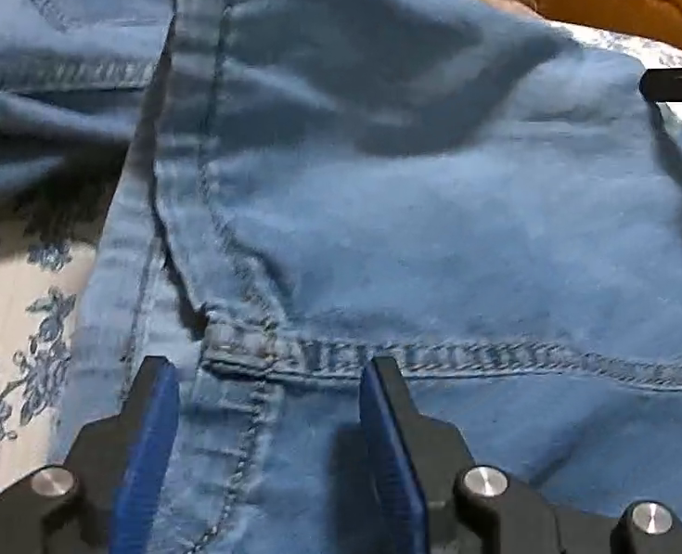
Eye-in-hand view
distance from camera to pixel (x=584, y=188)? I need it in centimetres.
23.3 centimetres
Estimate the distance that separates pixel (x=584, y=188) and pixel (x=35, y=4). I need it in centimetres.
29.7 centimetres
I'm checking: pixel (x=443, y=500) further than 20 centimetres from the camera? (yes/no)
no
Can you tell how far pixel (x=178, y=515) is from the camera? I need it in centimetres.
10.6 centimetres
